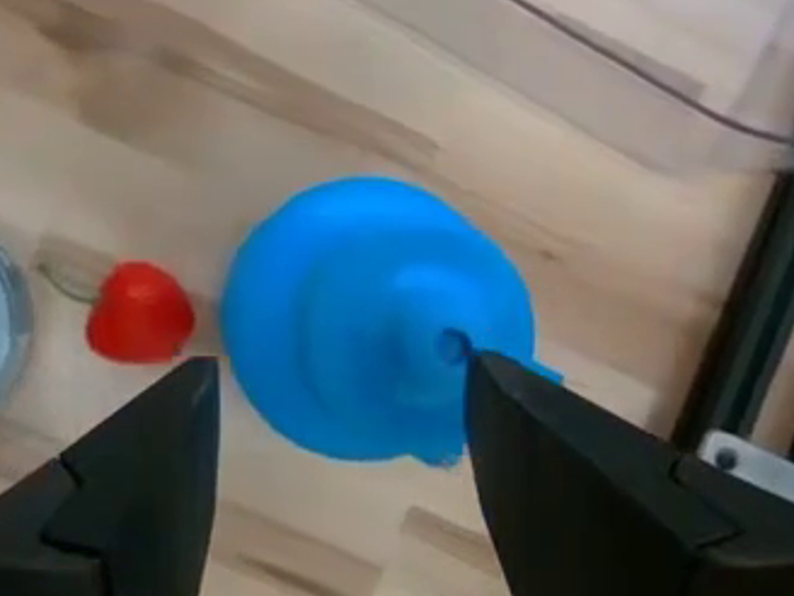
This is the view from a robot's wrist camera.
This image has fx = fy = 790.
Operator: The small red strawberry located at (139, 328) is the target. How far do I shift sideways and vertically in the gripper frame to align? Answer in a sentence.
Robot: The alignment correction needed for the small red strawberry located at (139, 328) in the end effector's frame is 6.5 cm left and 7.0 cm down.
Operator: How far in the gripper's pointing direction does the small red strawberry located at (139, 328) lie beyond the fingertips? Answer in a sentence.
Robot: Projected onto the approach axis, the distance from the fingertips to the small red strawberry located at (139, 328) comes to 17.1 cm.
